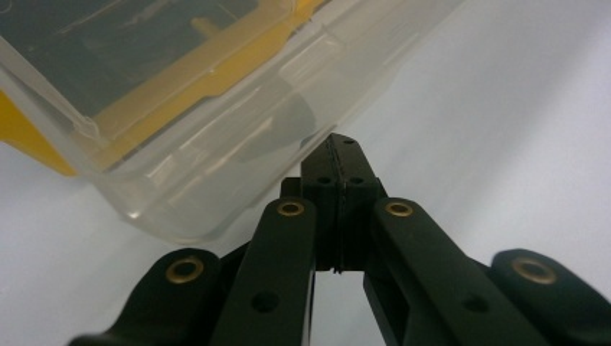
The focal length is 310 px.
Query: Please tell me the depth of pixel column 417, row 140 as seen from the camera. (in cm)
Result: 17.4 centimeters
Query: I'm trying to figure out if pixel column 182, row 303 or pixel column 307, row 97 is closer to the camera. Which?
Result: pixel column 182, row 303
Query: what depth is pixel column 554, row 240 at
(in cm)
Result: 15.7 centimeters
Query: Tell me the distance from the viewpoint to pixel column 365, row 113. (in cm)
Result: 17.9 centimeters
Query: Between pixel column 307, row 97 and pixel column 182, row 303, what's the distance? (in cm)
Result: 14.3 centimeters
